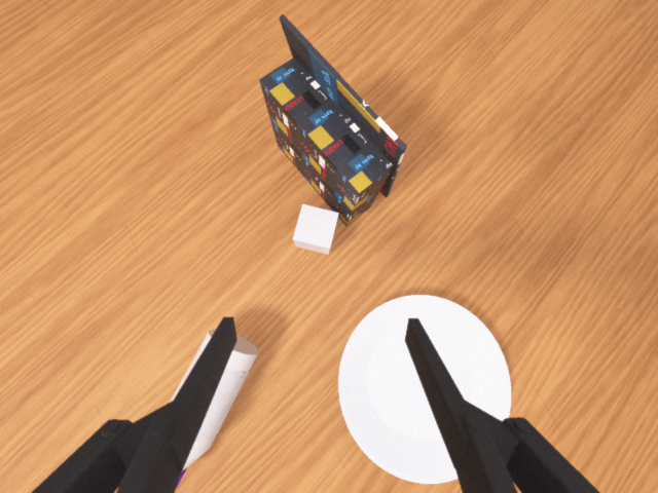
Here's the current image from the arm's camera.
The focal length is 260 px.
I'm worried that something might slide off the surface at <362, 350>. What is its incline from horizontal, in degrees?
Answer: about 23°
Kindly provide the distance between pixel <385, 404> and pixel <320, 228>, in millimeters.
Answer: about 185 millimeters
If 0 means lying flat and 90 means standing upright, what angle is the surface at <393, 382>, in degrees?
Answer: about 0°
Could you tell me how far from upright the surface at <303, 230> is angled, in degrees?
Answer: about 90°
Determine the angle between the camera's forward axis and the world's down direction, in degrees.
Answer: about 11°
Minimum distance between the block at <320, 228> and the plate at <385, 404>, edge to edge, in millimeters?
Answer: about 74 millimeters
